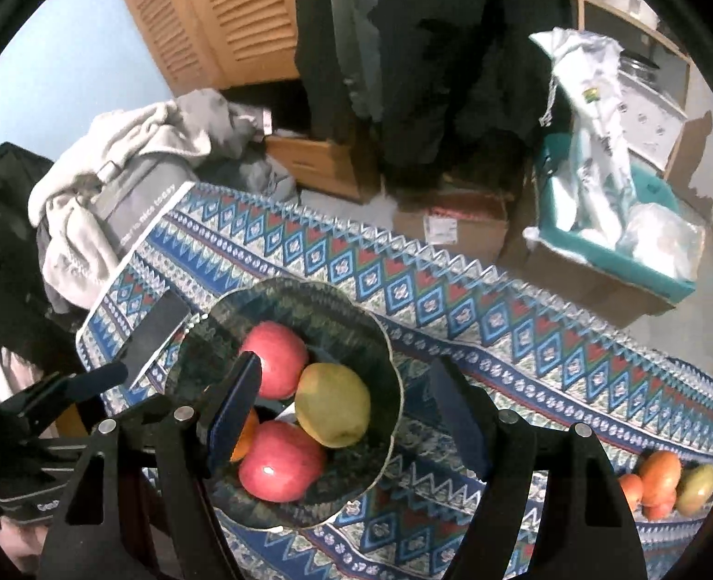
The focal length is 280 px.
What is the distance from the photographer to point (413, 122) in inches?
15.38

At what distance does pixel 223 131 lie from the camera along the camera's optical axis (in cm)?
60.5

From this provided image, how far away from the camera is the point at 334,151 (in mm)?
707

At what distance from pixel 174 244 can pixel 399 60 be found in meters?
0.450

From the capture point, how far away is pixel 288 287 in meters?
0.334

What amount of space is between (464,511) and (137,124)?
29.97 inches

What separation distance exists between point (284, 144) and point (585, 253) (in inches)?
32.45

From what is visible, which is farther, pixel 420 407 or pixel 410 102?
pixel 410 102

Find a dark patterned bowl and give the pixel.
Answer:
(379, 338)

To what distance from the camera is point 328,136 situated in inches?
20.78

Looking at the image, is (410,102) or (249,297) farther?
(410,102)

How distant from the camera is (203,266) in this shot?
37.8cm

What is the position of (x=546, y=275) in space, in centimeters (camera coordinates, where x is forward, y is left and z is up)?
(40.0, -32.0, 2.2)

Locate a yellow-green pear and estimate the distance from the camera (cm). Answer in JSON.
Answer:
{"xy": [333, 405], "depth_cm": 20.7}

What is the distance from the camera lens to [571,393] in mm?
209

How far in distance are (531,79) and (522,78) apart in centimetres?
1.6

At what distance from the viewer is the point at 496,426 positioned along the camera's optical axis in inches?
2.78

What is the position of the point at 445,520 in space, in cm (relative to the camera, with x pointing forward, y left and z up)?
(17.2, -7.8, -19.3)

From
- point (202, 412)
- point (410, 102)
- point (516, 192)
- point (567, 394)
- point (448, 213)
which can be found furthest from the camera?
point (448, 213)

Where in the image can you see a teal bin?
(624, 250)
